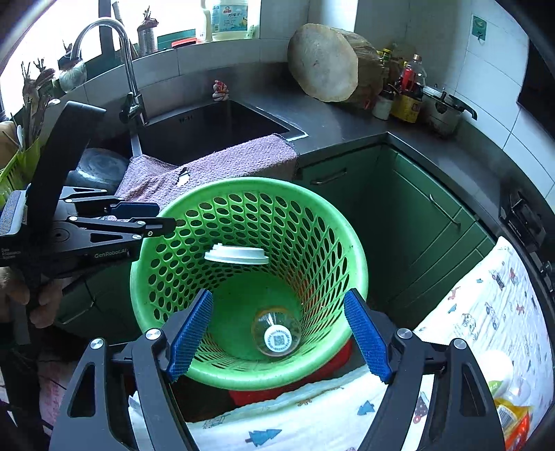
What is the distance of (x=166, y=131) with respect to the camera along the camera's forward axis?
1.825ft

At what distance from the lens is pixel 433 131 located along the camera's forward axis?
2.071 feet

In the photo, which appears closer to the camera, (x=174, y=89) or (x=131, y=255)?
(x=131, y=255)

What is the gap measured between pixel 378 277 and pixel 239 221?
2.542 ft

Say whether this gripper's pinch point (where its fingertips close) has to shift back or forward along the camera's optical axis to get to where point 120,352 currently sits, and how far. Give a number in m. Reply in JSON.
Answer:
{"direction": "back", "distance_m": 0.070}

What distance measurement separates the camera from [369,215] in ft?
2.56

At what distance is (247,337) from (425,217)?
621 mm

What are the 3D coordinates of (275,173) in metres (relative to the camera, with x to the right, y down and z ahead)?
(-0.001, -0.117, 0.389)

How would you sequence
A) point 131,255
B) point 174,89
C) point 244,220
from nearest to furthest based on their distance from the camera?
point 131,255 < point 244,220 < point 174,89

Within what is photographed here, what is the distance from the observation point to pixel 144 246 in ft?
0.74

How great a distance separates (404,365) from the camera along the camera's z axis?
0.05 meters

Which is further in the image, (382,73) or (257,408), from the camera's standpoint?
(382,73)

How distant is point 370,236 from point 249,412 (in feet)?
2.61

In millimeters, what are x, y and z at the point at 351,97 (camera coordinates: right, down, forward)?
(234, -430, 532)

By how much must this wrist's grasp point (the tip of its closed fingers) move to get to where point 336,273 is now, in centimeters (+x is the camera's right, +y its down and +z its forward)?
(7.8, 1.3, 14.2)

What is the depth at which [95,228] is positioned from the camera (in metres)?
0.11

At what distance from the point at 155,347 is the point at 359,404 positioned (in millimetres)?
191

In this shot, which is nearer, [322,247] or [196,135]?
[322,247]

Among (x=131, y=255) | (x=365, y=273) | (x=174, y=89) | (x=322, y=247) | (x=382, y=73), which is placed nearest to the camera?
(x=131, y=255)

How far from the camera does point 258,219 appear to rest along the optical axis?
34.8 centimetres

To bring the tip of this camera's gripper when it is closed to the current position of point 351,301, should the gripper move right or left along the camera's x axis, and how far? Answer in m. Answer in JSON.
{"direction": "right", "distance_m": 0.037}

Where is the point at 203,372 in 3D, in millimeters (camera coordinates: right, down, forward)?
(-64, 118, 150)

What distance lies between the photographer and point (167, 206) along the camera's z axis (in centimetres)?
26.3

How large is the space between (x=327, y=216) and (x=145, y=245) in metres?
0.24

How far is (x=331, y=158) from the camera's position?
1.579ft

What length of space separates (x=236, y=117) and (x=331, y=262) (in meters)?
0.59

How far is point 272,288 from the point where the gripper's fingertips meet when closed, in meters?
0.31
